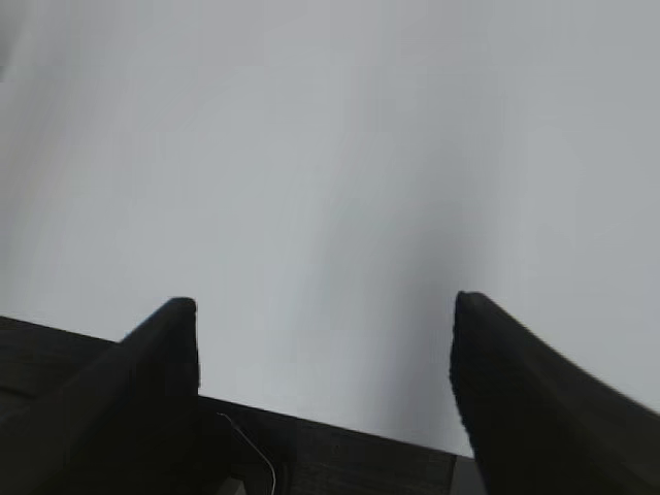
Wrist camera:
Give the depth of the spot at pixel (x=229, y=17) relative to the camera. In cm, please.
48.2 centimeters
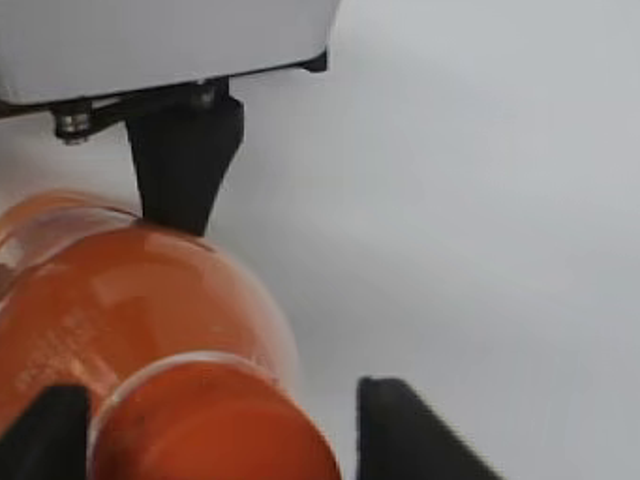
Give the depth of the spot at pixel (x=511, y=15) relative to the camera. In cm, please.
38.9 centimeters
